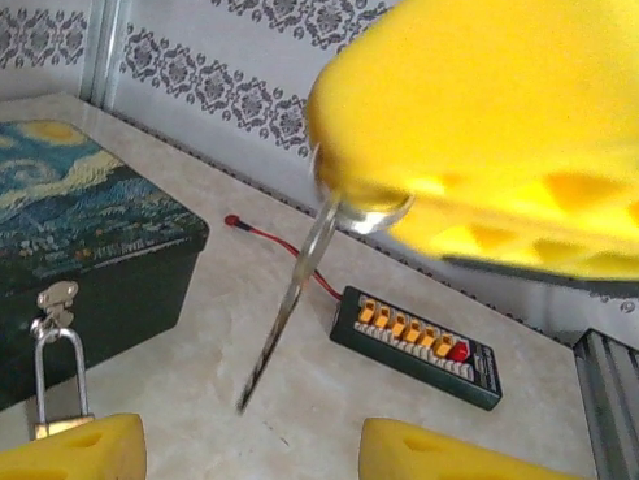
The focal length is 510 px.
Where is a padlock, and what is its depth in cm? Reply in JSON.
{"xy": [59, 332], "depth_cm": 26.4}
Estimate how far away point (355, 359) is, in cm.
41.3
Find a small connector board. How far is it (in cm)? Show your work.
Pixel: (457, 364)
Edge pixels: (337, 311), (499, 383)
Span in the image = √((499 - 337)² + (383 - 311)²) = 177 px
Real span ≈ 14.2 cm
Depth = focal length × real span / span in the image = 510 × 14.2 / 177 = 40.9 cm
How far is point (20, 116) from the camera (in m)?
0.602
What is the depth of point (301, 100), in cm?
65.0
